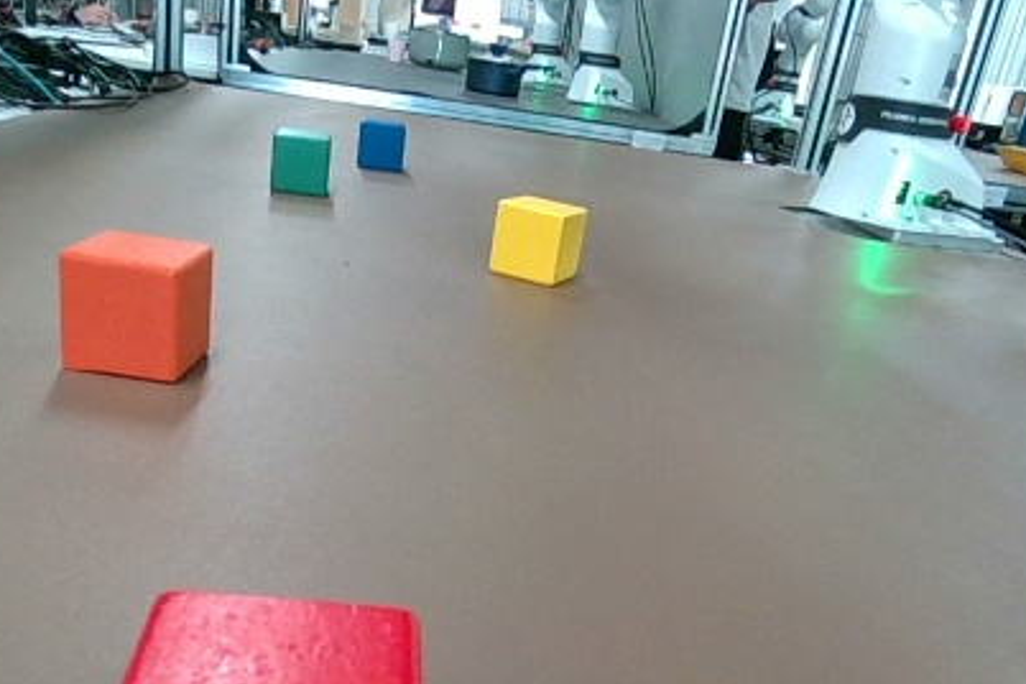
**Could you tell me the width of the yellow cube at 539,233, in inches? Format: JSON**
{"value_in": 2.4}

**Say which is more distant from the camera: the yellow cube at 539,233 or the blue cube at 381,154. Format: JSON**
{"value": "blue cube"}

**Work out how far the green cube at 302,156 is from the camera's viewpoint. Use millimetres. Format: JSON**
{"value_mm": 870}

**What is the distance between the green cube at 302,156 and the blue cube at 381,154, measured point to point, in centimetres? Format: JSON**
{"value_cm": 23.2}

